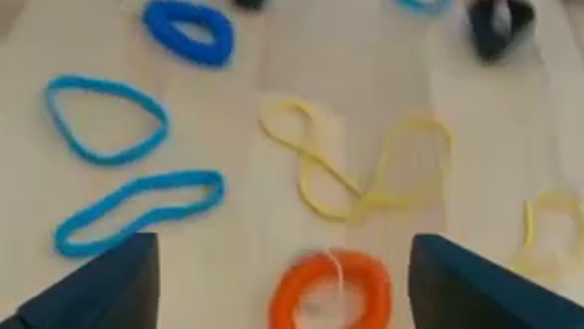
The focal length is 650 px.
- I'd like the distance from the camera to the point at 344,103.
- It's roughly 13.8 inches from the lens.
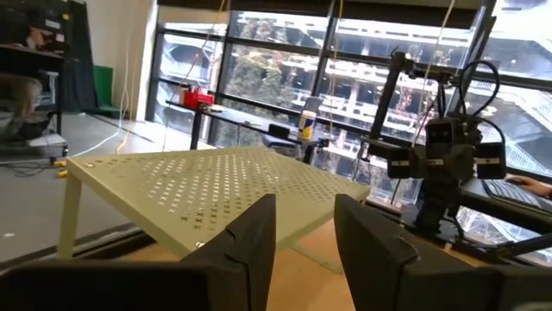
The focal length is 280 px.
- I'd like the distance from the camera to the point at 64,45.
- It's roughly 115.9 inches from the lens.
